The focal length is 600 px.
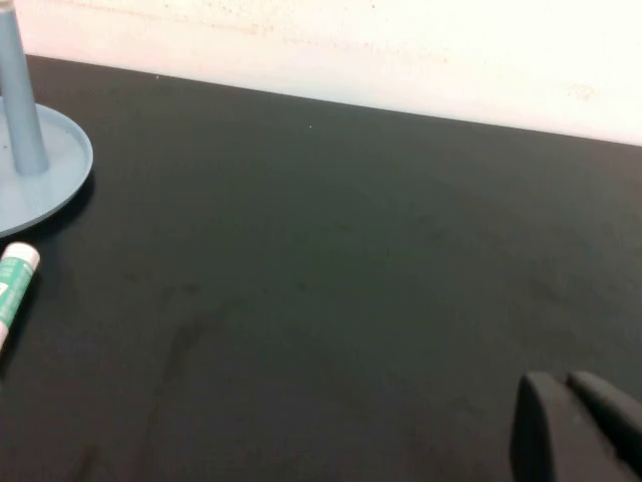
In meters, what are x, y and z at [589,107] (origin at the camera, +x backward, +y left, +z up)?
(-0.566, -0.256, 0.130)

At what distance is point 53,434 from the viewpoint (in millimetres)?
280

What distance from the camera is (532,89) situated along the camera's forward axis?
554mm

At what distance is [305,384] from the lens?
1.054 ft

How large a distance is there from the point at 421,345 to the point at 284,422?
9.7cm

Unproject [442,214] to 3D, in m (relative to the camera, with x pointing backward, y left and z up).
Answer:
(-0.453, -0.097, 0.025)

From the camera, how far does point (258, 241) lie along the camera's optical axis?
40.0 cm

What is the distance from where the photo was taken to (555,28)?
20.26 inches

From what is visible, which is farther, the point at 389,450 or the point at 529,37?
the point at 529,37

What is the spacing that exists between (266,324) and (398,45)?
0.988 ft

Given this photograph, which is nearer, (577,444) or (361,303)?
(577,444)

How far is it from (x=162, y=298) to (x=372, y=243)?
0.147m

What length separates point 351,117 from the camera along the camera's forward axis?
0.541 meters

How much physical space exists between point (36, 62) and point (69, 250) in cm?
24.1

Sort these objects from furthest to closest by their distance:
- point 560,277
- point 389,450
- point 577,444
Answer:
point 560,277
point 389,450
point 577,444

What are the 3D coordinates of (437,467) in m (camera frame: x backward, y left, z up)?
(-0.298, -0.061, -0.107)

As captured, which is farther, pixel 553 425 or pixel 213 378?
pixel 213 378

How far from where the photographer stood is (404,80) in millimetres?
549

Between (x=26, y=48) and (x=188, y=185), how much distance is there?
22.9 centimetres

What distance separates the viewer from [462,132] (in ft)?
1.814

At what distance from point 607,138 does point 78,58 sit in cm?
49.6

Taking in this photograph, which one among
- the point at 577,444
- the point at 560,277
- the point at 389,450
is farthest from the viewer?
the point at 560,277

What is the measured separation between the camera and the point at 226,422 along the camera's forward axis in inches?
11.73
